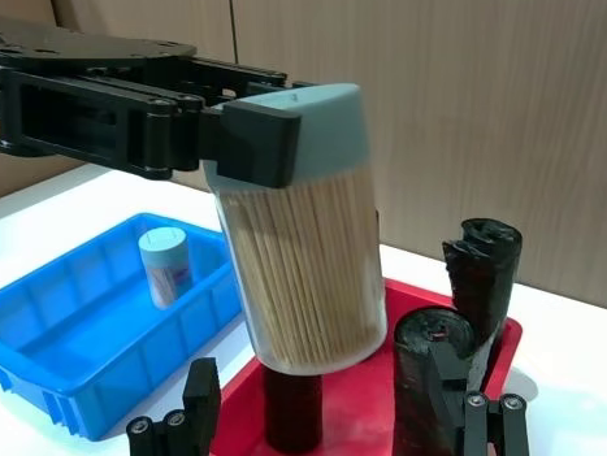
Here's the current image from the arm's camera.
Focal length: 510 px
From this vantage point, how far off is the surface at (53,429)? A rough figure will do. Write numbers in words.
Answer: forty-five centimetres
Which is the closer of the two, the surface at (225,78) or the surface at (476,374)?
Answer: the surface at (225,78)
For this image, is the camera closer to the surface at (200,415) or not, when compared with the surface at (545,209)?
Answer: yes
